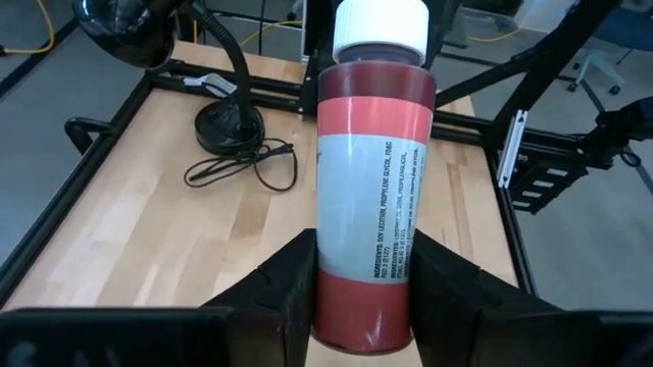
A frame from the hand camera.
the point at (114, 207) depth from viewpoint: 51 cm.
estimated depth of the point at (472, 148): 73 cm.
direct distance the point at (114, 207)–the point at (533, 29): 373 cm.
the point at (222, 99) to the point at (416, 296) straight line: 64 cm.
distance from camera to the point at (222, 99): 65 cm.
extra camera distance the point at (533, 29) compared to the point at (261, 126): 245 cm.
